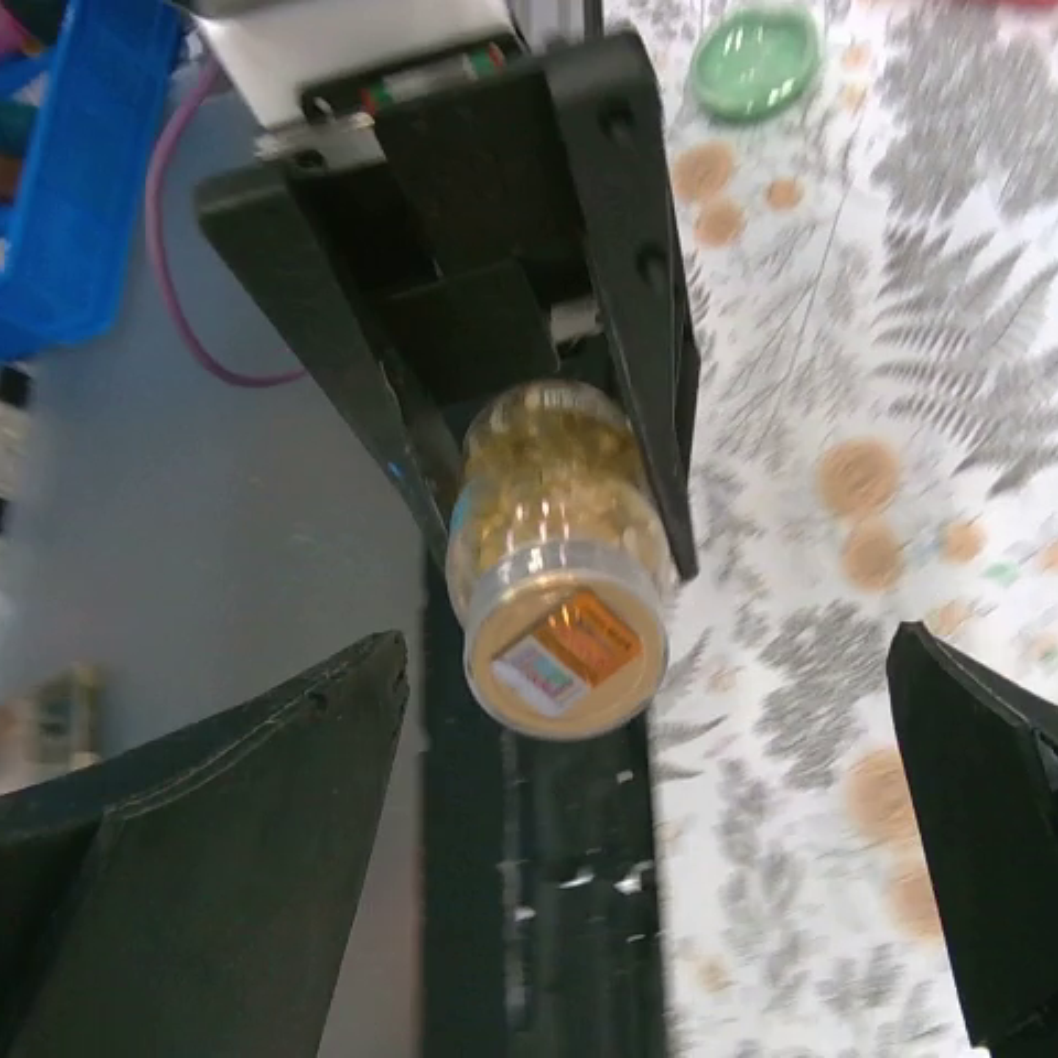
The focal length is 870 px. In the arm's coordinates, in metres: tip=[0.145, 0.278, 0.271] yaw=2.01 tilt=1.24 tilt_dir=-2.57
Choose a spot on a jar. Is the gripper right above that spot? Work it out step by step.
Jar: at (556, 552)
Spot straight below the gripper: (871, 771)
Offset right in the picture: about -0.021 m
Offset up in the picture: about 0.022 m
Picture right, in the arm's axes = (cos(yaw), sin(yaw)) = (cos(2.01), sin(2.01)) = (-0.425, 0.905)
Picture up, in the arm's axes = (-sin(yaw), cos(yaw)) = (-0.905, -0.425)
Move = offset right * picture right + offset up * picture up = -0.021 * (-0.425, 0.905) + 0.022 * (-0.905, -0.425) = (-0.011, -0.028) m
Target = tip + move = (0.145, 0.278) + (-0.011, -0.028) = (0.134, 0.250) m
Distance to move = sqrt((-0.011)^2 + (-0.028)^2) = 0.030 m
Lined up (within 0.02 m)? 0.030 >= 0.02, so no
